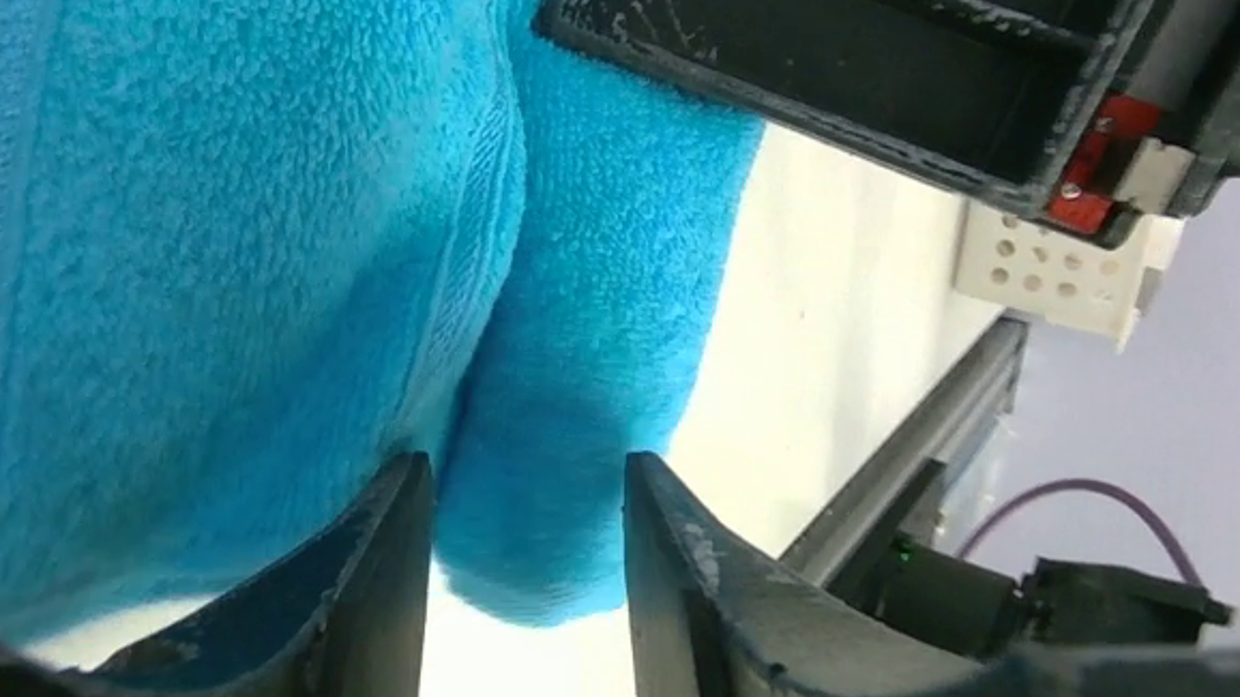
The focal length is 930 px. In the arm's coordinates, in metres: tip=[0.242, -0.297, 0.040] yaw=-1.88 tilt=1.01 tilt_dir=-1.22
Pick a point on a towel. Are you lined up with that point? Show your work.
Towel: pixel (151, 202)
Going straight down, the gripper lands at: (443, 441)
Gap right in the image ≈ -0.047 m
Gap up in the image ≈ 0.048 m
Image right, in the arm's axes = (cos(yaw), sin(yaw)) = (cos(-1.88), sin(-1.88)) = (-0.304, -0.953)
Image up, in the arm's axes = (-sin(yaw), cos(yaw)) = (0.953, -0.304)
Move = gap right · image right + gap up · image up = -0.047 · (-0.304, -0.953) + 0.048 · (0.953, -0.304) = (0.060, 0.030) m
New position = tip + move = (0.242, -0.297) + (0.060, 0.030) = (0.302, -0.267) m
Distance to move = √(0.060² + 0.030²) = 0.067 m
Lined up (within 0.02 m)? 0.067 ≥ 0.02, so no
